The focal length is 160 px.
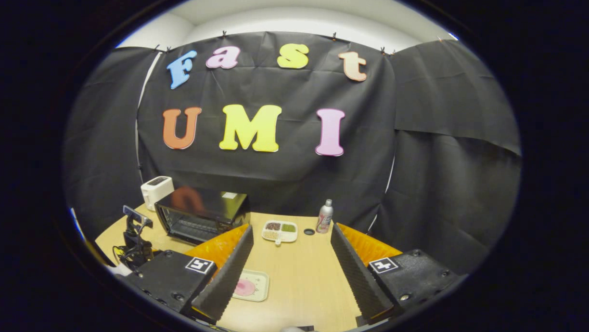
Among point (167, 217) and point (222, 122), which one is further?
point (222, 122)

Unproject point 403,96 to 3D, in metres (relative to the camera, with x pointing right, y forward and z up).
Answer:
(0.692, 0.679, 0.500)

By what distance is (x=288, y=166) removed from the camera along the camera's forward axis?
832mm

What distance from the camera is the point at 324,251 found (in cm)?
51.7

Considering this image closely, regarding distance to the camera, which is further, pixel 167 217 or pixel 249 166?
pixel 249 166

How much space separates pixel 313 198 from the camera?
86.6 cm

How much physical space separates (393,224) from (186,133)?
136.9 cm

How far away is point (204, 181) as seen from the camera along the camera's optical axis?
31.98 inches

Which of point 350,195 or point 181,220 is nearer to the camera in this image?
point 181,220

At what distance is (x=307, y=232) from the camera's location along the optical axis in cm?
65.1

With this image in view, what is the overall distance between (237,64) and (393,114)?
41.47 inches

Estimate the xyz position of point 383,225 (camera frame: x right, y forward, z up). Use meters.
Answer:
(0.565, 0.778, -0.419)

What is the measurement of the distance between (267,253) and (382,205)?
0.767 m

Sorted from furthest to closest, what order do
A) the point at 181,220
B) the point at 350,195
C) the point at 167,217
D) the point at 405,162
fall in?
the point at 350,195 → the point at 405,162 → the point at 181,220 → the point at 167,217

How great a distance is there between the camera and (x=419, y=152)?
593 mm

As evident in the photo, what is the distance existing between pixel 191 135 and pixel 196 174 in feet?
0.899

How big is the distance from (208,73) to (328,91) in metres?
0.762

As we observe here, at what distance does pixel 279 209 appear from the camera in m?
0.875

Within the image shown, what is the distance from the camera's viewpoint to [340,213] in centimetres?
88.8

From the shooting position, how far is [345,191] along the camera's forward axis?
0.865m

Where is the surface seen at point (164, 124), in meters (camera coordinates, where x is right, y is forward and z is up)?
(-0.845, 0.692, 0.313)

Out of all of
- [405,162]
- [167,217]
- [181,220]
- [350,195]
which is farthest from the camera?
[350,195]

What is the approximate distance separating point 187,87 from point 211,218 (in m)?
0.896
